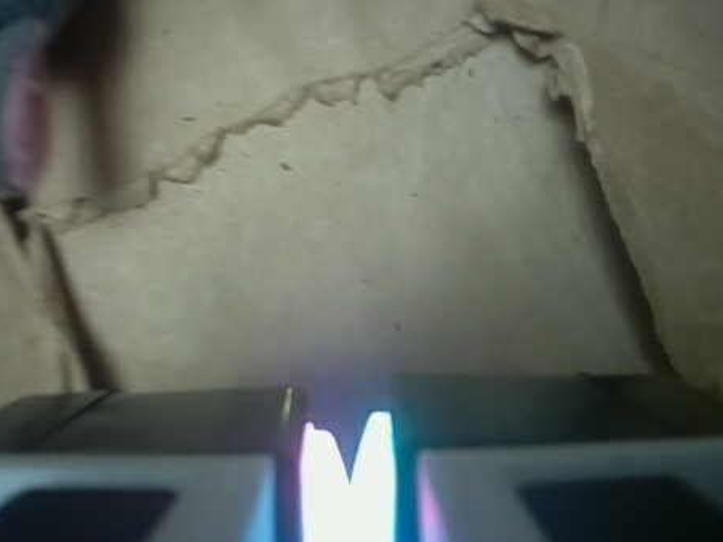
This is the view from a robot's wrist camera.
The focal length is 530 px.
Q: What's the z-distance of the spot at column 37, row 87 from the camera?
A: 3.0 inches
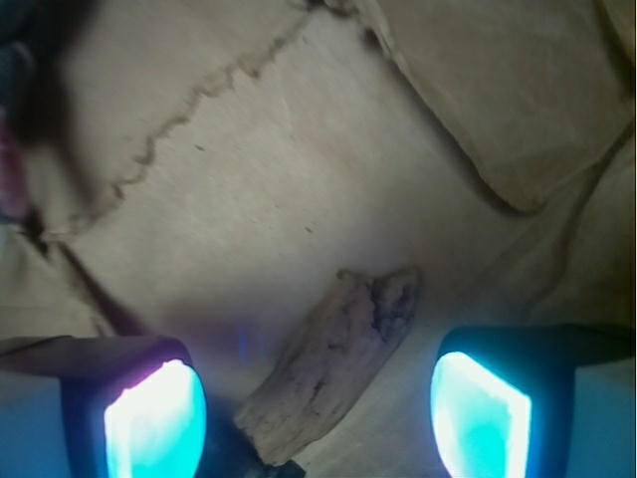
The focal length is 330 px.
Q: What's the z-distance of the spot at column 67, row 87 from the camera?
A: 3.5 inches
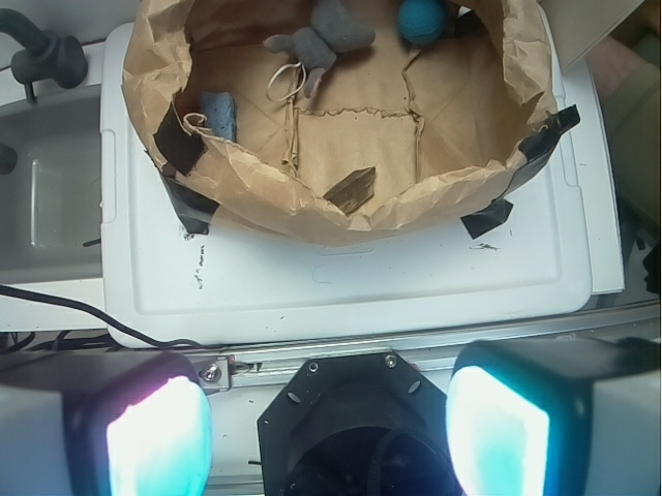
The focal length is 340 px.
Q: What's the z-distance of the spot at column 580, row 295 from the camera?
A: 10.8 inches
